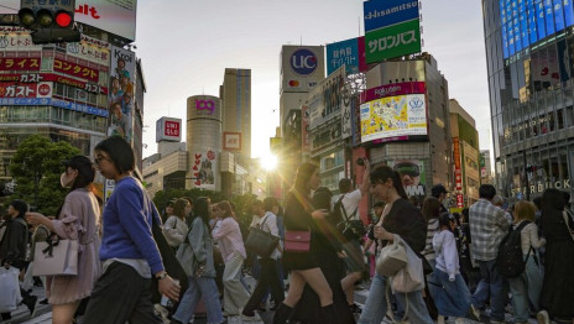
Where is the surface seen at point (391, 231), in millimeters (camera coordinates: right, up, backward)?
(806, -542, -3587)

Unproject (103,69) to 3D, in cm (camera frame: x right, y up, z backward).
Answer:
(-2262, 1133, -5604)

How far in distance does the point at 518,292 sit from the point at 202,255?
4.11m

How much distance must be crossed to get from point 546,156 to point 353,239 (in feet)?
141

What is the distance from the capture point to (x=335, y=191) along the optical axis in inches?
2330

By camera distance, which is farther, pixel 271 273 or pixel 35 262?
pixel 271 273

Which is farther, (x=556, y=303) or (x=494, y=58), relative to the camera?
(x=494, y=58)

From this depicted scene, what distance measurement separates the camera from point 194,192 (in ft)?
227

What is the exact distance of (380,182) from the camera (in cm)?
374

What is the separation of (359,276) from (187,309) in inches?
92.4

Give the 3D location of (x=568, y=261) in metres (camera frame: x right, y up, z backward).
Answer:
(3.36, -1.19, -5.62)

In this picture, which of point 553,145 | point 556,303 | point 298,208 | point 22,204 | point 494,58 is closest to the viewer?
point 298,208

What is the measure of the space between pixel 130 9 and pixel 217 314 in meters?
52.3

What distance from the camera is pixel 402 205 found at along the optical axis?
11.8ft

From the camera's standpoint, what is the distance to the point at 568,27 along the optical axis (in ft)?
131

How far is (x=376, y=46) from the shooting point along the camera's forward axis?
172 ft

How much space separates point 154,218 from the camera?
2934 millimetres

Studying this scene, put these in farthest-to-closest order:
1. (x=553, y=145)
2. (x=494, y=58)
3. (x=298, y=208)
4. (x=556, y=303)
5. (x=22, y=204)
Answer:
(x=494, y=58)
(x=553, y=145)
(x=22, y=204)
(x=556, y=303)
(x=298, y=208)

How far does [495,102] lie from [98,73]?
45754mm

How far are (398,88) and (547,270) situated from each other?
4737cm

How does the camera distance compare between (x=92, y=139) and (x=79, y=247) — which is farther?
(x=92, y=139)

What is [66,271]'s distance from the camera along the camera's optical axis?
3.21 metres

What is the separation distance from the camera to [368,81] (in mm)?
57672
